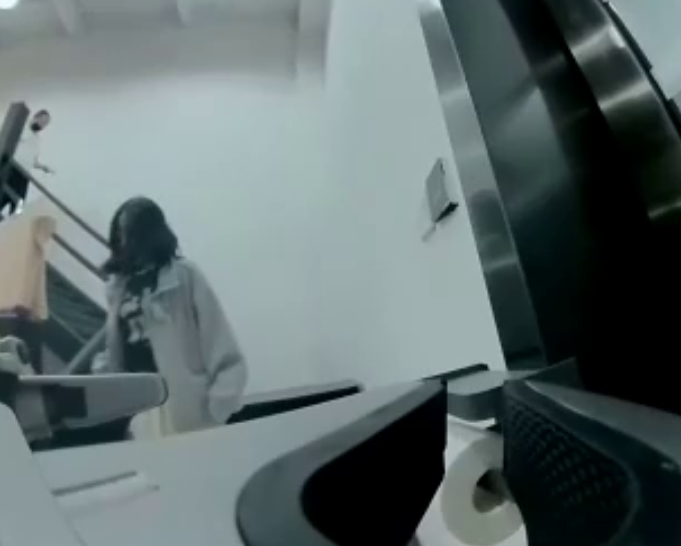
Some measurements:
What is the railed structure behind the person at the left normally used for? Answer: It is a staircase, used for walking up or down between levels.
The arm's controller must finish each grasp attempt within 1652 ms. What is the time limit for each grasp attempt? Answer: 1652 ms
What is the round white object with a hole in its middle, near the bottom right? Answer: A roll of paper
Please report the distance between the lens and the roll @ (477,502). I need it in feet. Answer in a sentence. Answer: It's roughly 0.8 feet from the lens.
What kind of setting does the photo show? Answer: An indoor room with white walls
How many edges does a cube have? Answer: A cube has twelve edges.
